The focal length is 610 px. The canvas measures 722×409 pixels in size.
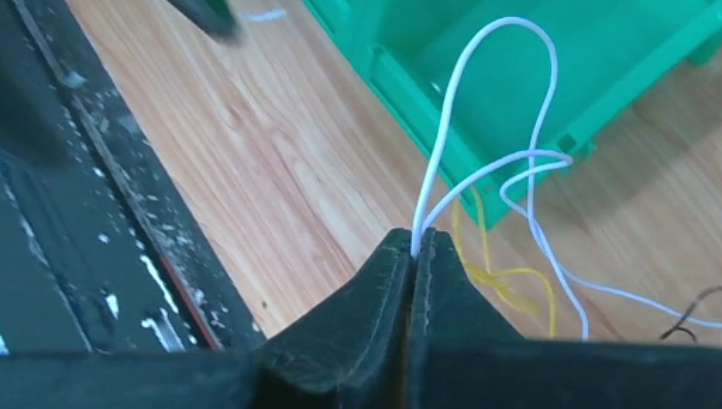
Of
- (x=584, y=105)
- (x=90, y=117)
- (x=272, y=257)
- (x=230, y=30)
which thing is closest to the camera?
(x=230, y=30)

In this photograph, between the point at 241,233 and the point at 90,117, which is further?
the point at 90,117

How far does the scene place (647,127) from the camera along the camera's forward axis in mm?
305

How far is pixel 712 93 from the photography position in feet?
0.96

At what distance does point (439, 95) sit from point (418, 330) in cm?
27.3

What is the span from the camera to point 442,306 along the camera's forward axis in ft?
0.31

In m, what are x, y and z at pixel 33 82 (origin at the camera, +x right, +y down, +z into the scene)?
(-0.227, -0.086, 0.448)

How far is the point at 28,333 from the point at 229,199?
0.533 ft

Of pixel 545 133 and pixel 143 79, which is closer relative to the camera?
pixel 545 133

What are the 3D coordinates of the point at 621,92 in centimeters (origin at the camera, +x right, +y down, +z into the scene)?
(10.8, -4.6, 23.8)

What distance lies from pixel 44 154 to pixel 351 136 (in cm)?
19.2

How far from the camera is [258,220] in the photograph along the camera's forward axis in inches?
14.96

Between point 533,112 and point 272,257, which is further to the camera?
point 272,257

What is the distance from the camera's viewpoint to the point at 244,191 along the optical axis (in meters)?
0.39

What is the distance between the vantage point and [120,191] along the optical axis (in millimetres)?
421

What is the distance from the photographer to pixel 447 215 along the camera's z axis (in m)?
0.34

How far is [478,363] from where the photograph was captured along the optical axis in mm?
34

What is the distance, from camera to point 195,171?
397 mm

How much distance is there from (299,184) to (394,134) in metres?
0.07

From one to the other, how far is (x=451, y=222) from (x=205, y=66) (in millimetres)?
191

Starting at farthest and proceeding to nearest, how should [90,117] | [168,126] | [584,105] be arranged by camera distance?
[90,117]
[168,126]
[584,105]

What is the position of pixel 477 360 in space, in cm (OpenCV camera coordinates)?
(0.7, 0.9, 3.4)

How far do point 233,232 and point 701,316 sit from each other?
0.27m
